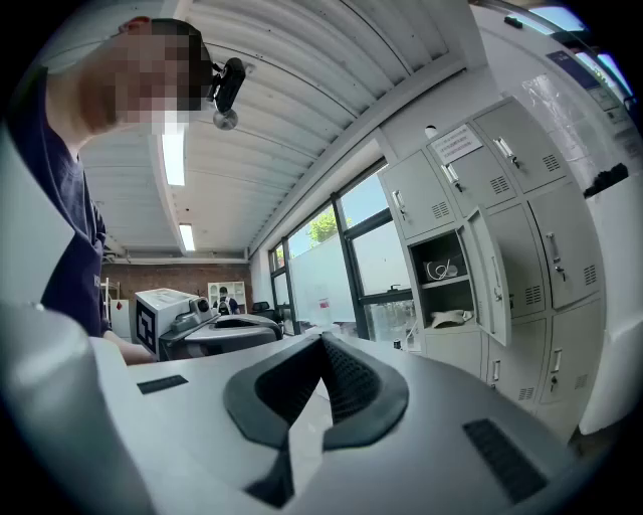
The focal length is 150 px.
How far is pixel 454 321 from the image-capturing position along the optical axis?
508mm

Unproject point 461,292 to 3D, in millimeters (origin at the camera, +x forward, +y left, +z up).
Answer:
(755, -883, -215)

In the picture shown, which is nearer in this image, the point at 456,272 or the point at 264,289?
the point at 456,272

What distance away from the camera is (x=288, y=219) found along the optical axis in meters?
2.639

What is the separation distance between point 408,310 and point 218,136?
274.4cm

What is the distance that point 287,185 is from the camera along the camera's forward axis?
2208 millimetres

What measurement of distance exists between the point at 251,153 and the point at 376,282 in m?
2.111

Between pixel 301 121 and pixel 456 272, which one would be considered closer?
pixel 456 272

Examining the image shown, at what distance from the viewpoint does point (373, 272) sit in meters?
1.676

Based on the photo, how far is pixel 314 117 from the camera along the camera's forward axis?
1241mm

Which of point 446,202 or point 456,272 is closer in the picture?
point 446,202

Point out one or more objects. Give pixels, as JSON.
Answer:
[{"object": "open locker", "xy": [448, 286]}]

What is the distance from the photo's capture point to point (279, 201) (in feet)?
8.420

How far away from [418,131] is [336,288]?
6.590 ft

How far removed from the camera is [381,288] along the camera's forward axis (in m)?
1.597

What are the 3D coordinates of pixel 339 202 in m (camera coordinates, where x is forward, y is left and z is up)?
(2.094, -0.234, 0.798)

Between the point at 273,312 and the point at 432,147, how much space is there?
3216 mm

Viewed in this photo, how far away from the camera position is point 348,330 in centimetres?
190.4
